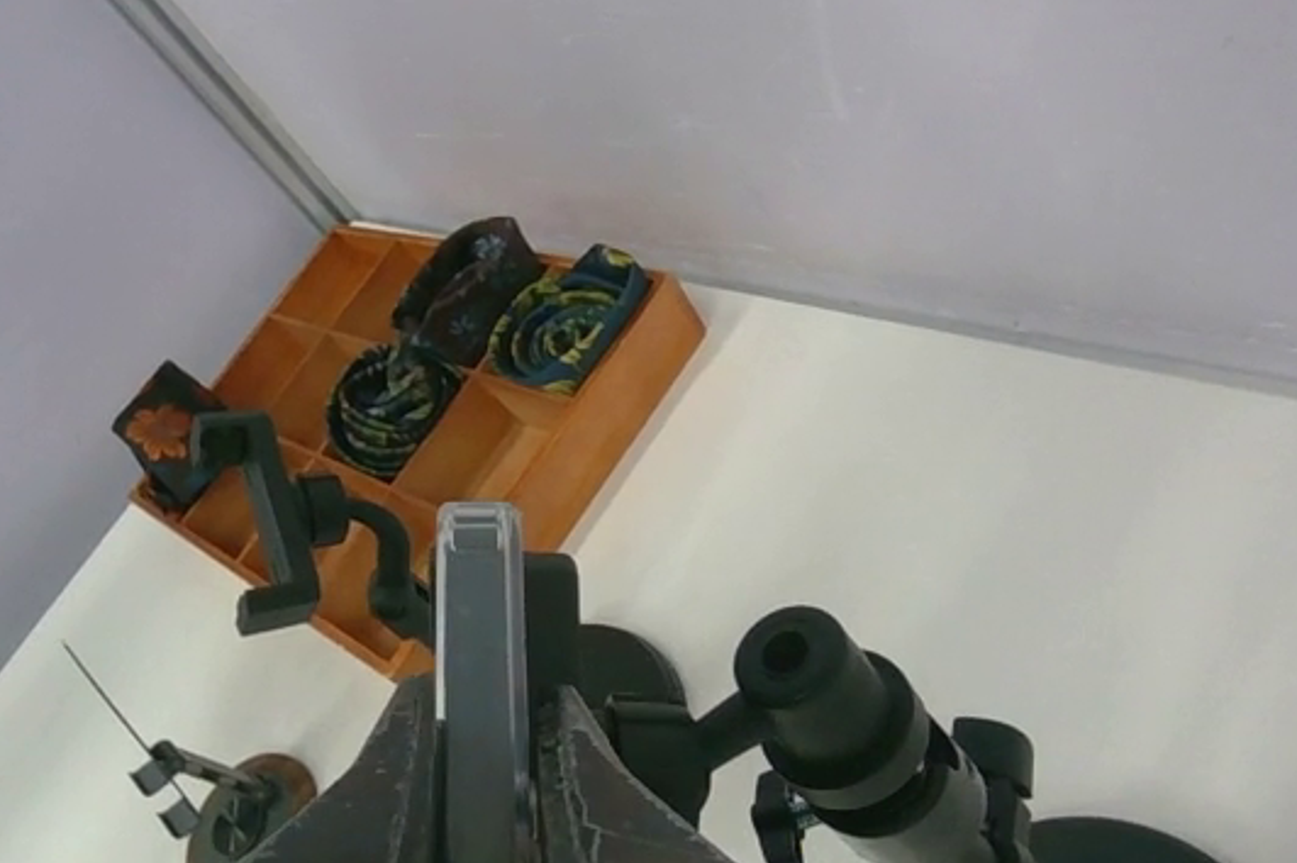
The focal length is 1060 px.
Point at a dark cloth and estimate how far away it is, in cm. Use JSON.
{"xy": [479, 269], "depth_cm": 64.0}
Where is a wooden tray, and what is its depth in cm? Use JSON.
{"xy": [479, 464], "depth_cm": 62.9}
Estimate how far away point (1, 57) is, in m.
0.745
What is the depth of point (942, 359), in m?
0.496
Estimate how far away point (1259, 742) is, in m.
0.349
